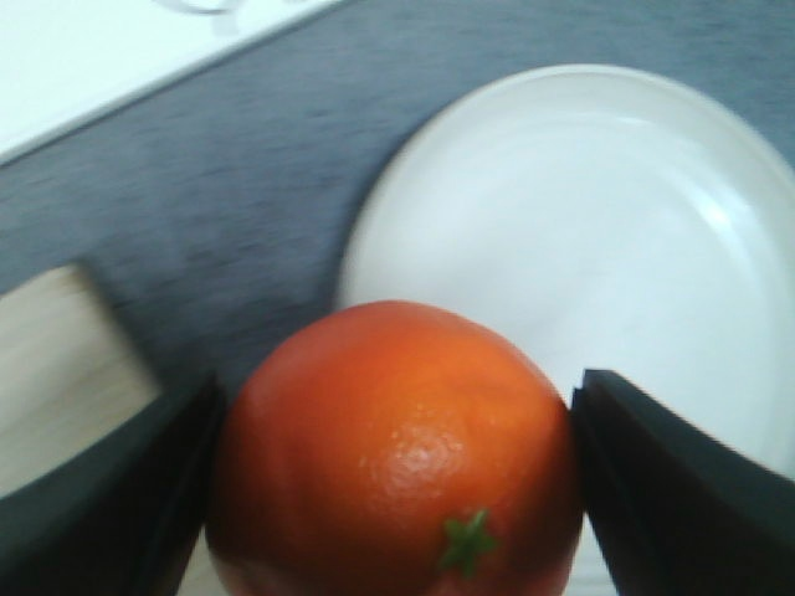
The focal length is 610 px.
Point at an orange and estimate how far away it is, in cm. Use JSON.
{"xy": [395, 460], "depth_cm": 8.6}
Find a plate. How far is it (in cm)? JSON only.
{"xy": [589, 210], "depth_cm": 24.6}
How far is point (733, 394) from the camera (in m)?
0.243
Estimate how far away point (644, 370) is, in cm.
23.6
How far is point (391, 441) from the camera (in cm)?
8.7
